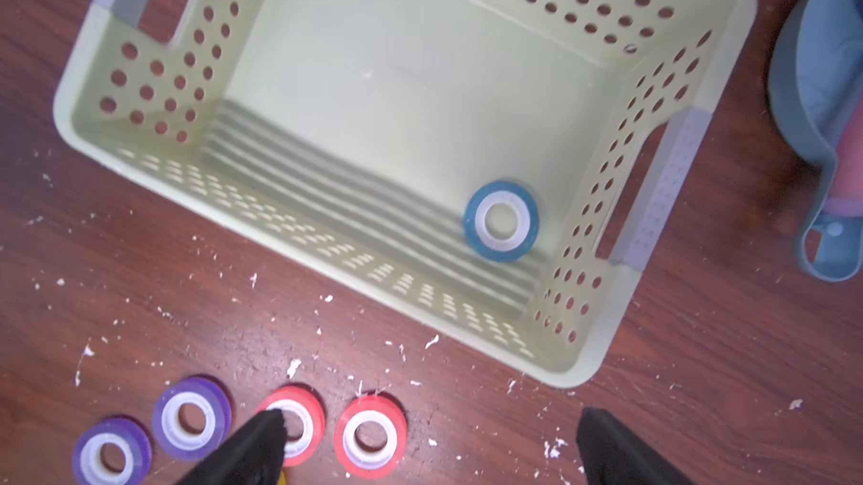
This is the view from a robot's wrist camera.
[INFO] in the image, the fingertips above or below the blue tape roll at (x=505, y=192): below
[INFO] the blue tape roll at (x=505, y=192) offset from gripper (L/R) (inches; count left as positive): -2.3
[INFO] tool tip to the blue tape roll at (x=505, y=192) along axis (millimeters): 168
